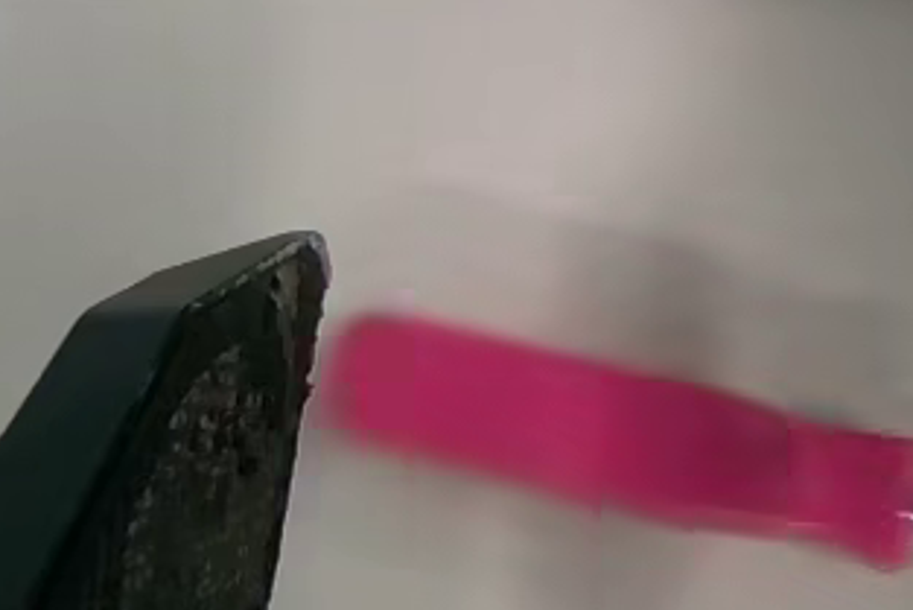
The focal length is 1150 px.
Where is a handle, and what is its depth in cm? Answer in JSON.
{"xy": [619, 442], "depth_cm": 15.8}
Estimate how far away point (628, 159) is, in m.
0.17
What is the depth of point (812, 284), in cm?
16.6
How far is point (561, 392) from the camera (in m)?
0.16
